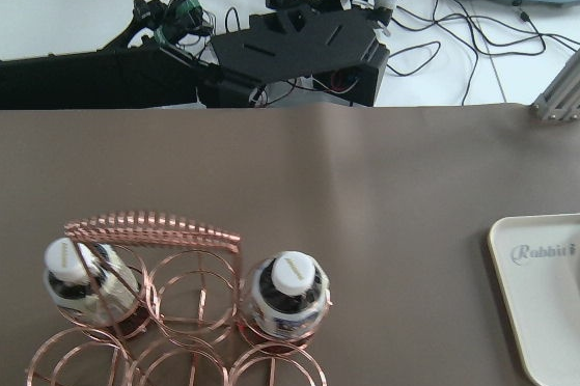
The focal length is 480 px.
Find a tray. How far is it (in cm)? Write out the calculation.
Position in the image: (534, 250)
Edge pixels: (534, 216), (534, 383)
Size in pixels = 383 - 216 = 167 px
Actual size: about 19.3 cm
Distance = focal length * actual size / size in pixels = 480 * 19.3 / 167 = 55.5 cm
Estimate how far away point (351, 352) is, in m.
0.512
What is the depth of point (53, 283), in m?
0.402
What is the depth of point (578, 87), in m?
0.587
